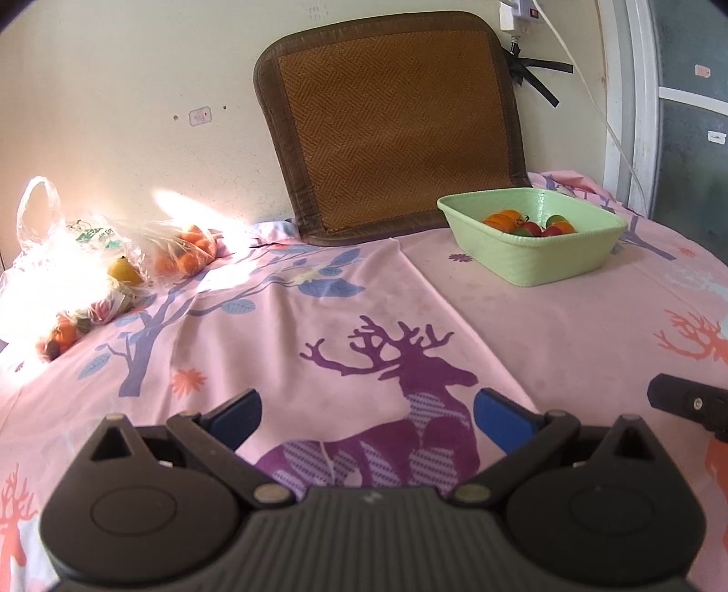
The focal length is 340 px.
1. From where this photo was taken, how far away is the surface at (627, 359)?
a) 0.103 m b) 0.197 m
b
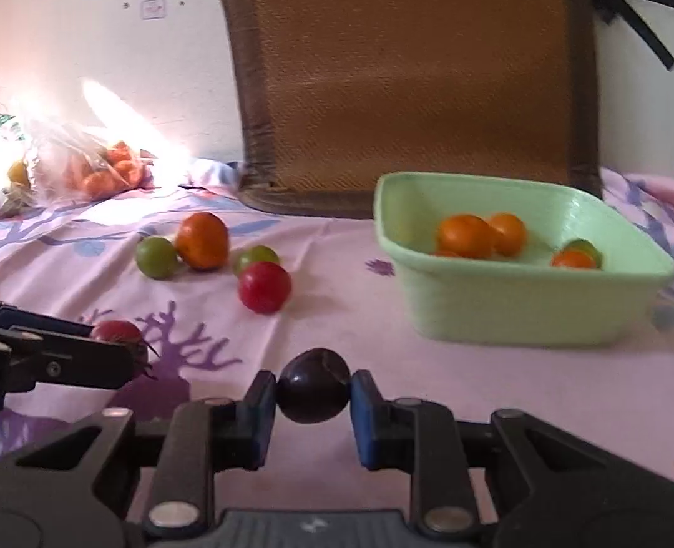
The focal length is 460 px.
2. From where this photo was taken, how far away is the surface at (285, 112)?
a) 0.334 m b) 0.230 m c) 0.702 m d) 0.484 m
d
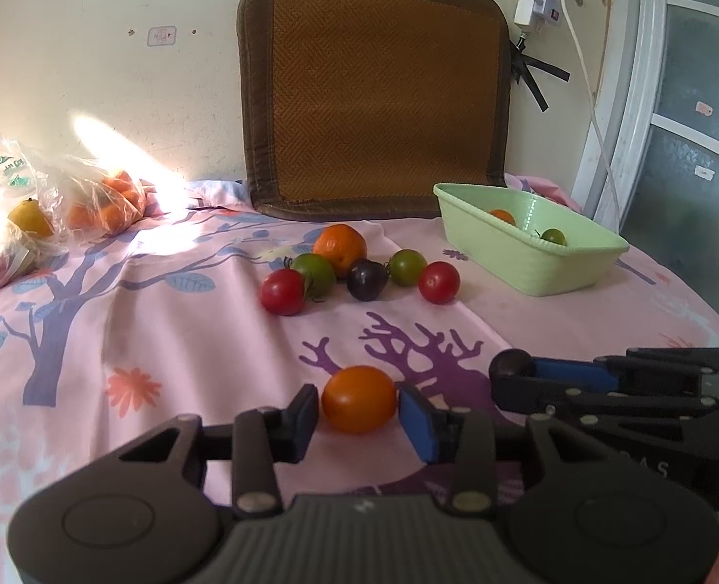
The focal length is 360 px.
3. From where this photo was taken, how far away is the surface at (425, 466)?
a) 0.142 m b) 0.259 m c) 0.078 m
a
